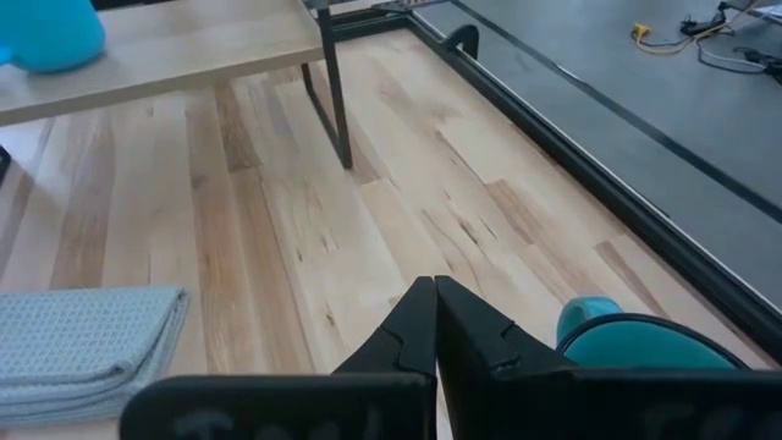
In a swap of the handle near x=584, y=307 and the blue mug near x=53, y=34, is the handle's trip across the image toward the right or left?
Left

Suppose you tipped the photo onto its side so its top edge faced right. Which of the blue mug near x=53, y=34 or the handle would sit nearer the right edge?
The blue mug

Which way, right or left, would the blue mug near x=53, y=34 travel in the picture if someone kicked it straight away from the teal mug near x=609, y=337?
Left

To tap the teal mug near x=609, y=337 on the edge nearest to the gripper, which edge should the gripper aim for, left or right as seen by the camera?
Left

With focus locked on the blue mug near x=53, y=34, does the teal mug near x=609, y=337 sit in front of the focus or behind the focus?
In front of the focus

